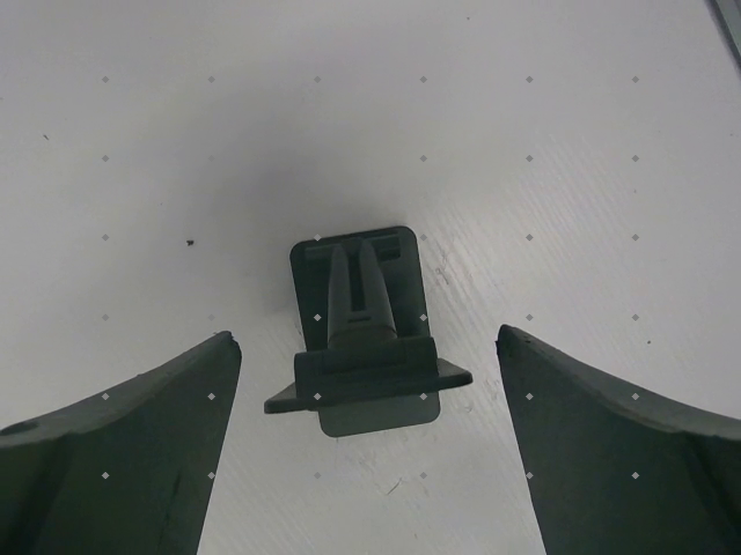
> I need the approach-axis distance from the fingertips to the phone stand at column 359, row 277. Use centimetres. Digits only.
5.0
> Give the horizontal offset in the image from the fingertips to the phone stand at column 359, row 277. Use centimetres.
left 0.4
